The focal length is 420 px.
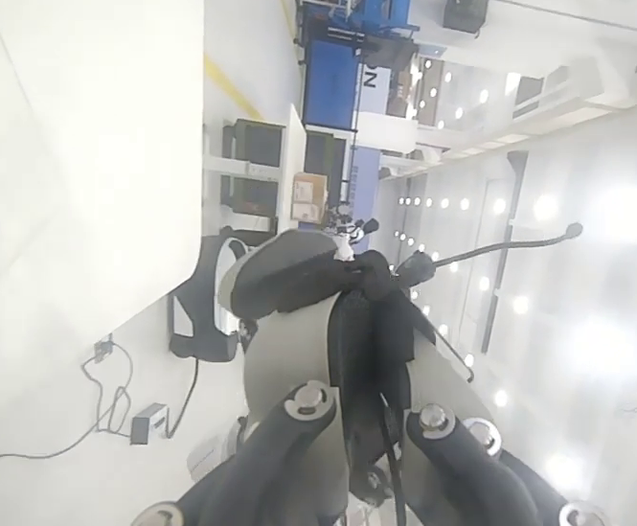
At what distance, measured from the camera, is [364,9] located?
17.687 ft

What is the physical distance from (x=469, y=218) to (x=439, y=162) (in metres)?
1.052

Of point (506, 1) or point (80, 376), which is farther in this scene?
point (506, 1)

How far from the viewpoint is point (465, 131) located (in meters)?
6.809

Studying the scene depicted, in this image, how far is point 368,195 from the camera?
264.08 inches

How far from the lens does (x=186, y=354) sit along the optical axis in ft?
7.932

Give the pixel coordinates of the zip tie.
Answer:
[572, 229]

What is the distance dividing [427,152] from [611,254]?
3373 mm

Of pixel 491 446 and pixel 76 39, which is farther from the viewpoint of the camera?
pixel 76 39

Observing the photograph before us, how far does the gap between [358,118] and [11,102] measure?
257.50 inches

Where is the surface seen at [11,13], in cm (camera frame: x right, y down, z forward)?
(-15.2, -12.4, 26.1)

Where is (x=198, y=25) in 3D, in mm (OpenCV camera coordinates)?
(-124, -258, 533)

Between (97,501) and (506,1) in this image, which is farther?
(506,1)

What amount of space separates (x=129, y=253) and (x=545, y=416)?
19.012 ft

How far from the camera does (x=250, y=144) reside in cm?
292.2

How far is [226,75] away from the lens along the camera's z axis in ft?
9.873

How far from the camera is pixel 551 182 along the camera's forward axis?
18.533ft

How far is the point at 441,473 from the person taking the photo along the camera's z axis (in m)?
0.075
